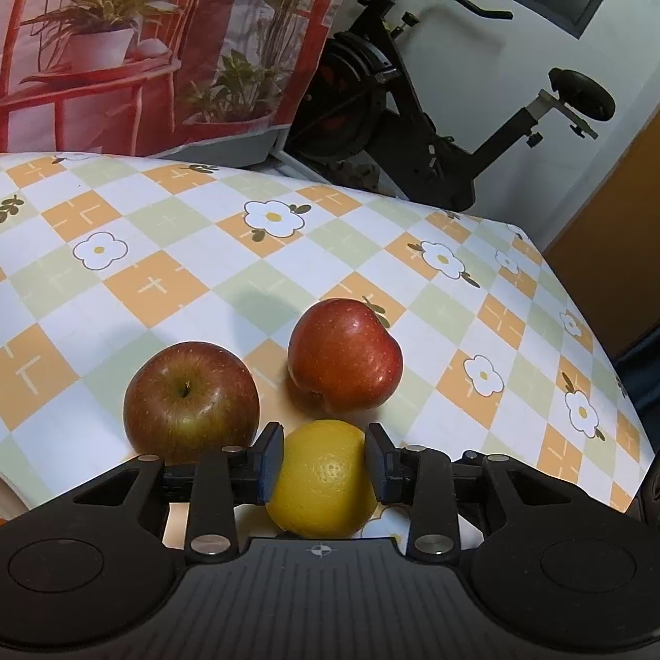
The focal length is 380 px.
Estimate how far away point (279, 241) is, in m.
0.315
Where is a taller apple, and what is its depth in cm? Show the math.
Position in the image: (345, 356)
Edge pixels: (302, 316), (386, 400)
Span in the image = √((386 - 302)² + (400 - 316)²) = 119 px
Real span ≈ 6.6 cm
Depth = focal length × real span / span in the image = 380 × 6.6 / 119 = 21.1 cm
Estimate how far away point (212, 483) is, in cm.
8.5
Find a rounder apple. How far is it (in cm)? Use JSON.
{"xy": [191, 401], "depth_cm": 14.9}
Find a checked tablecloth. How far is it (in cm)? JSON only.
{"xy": [167, 285], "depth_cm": 24.9}
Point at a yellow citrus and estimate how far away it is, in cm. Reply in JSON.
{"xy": [322, 480], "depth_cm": 14.9}
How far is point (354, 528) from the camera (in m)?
0.151
